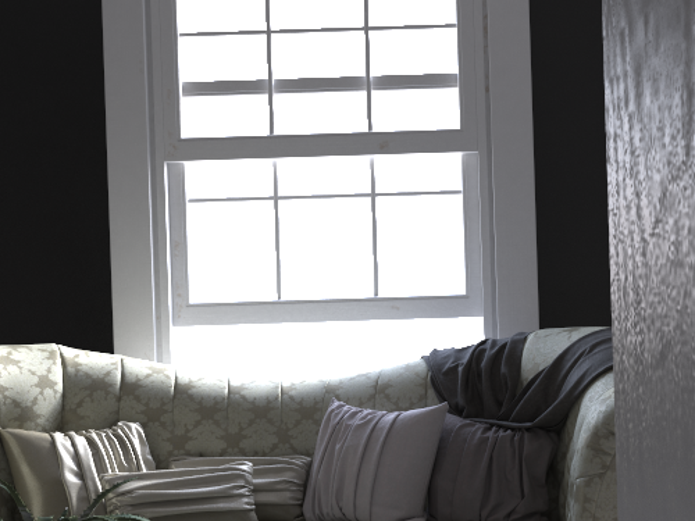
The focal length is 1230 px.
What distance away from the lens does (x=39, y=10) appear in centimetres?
570

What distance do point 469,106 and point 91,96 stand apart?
5.52 ft

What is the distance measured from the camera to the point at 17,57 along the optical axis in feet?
18.7

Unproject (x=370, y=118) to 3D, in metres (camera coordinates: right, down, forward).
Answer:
(0.10, -0.61, 5.42)

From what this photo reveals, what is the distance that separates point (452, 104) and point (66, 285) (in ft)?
6.20

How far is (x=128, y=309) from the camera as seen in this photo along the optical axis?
5459 mm

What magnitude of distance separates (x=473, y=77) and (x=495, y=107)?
17cm

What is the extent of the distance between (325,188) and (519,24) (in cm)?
110

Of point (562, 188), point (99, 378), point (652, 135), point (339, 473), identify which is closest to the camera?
point (652, 135)

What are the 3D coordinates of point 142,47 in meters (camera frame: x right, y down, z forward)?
(-0.87, -0.91, 5.50)

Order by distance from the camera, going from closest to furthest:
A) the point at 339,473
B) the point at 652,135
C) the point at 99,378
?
the point at 652,135, the point at 339,473, the point at 99,378

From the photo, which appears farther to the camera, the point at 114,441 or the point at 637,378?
the point at 114,441

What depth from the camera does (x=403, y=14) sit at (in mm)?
5425

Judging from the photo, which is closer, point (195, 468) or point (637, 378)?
point (637, 378)

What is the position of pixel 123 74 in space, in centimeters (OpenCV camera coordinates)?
(-96, -80, 550)

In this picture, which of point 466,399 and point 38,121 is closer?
point 466,399

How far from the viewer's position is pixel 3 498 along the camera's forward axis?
4.55m

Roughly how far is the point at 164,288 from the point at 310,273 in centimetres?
63

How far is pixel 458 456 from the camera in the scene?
438 cm

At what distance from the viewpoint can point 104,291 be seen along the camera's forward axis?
5617mm

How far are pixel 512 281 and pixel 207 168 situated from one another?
1433 mm

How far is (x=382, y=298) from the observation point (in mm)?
5417

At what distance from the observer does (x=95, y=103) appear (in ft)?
18.5
